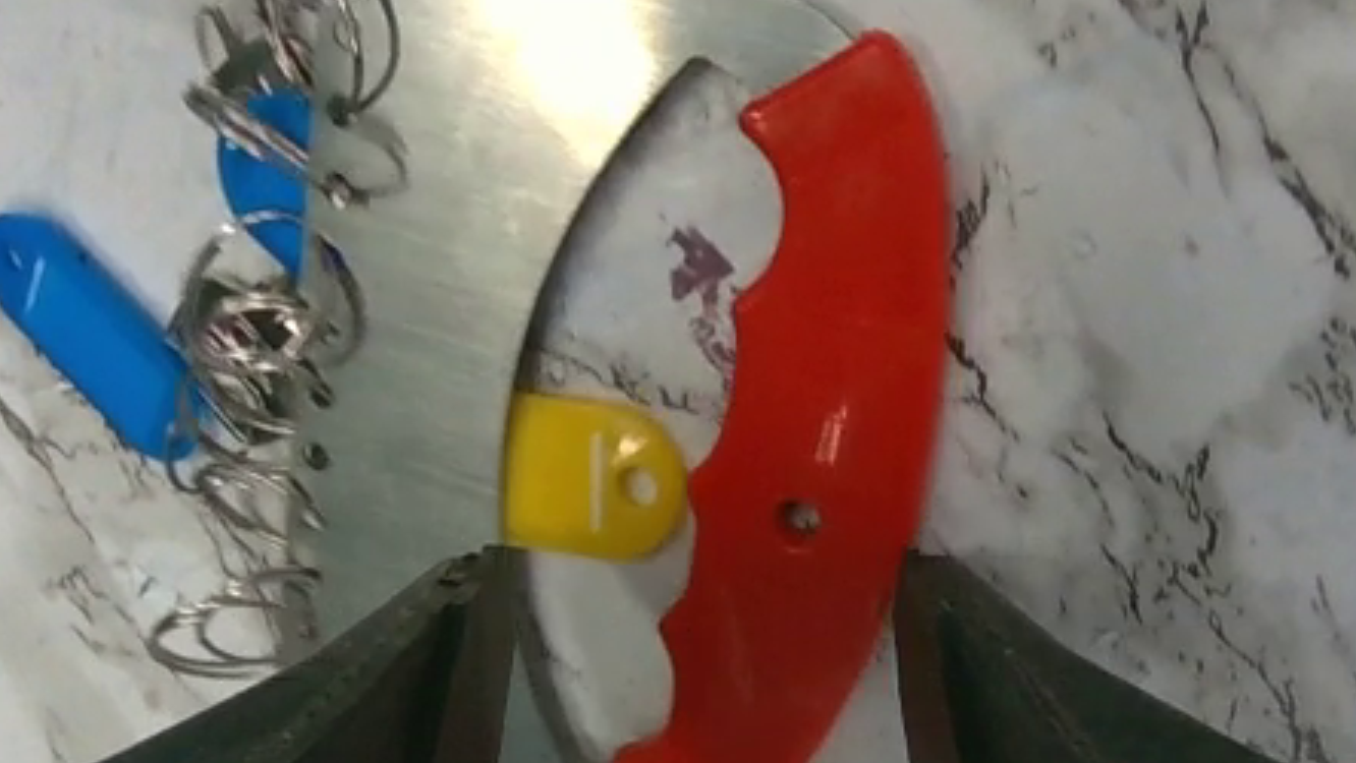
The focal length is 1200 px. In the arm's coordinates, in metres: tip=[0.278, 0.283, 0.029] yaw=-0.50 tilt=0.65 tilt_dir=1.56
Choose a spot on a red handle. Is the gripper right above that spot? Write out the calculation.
Red handle: pixel (807, 495)
Going straight down, the gripper lands at: (726, 554)
Gap right in the picture ≈ 0.011 m
Gap up in the picture ≈ 0.009 m
Picture right, in the arm's axes = (cos(yaw), sin(yaw)) = (cos(-0.50), sin(-0.50)) = (0.878, -0.479)
Picture up, in the arm's axes = (-sin(yaw), cos(yaw)) = (0.479, 0.878)
Move = gap right × picture right + gap up × picture up = 0.011 × (0.878, -0.479) + 0.009 × (0.479, 0.878) = (0.014, 0.003) m
Goal = tip + move = (0.278, 0.283) + (0.014, 0.003) = (0.292, 0.286) m
Length of the move = √(0.014² + 0.003²) = 0.014 m
Lined up (within 0.02 m)? 0.014 < 0.02, so yes
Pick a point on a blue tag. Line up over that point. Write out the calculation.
Blue tag: pixel (87, 325)
Going straight down, the gripper lands at: (726, 554)
Gap right in the picture ≈ -0.108 m
Gap up in the picture ≈ 0.025 m
Picture right, in the arm's axes = (cos(yaw), sin(yaw)) = (cos(-0.50), sin(-0.50)) = (0.878, -0.479)
Picture up, in the arm's axes = (-sin(yaw), cos(yaw)) = (0.479, 0.878)
Move = gap right × picture right + gap up × picture up = -0.108 × (0.878, -0.479) + 0.025 × (0.479, 0.878) = (-0.083, 0.074) m
Goal = tip + move = (0.278, 0.283) + (-0.083, 0.074) = (0.195, 0.357) m
Length of the move = √((-0.083)² + 0.074²) = 0.111 m
Already lined up (within 0.02 m)? 0.111 ≥ 0.02, so no
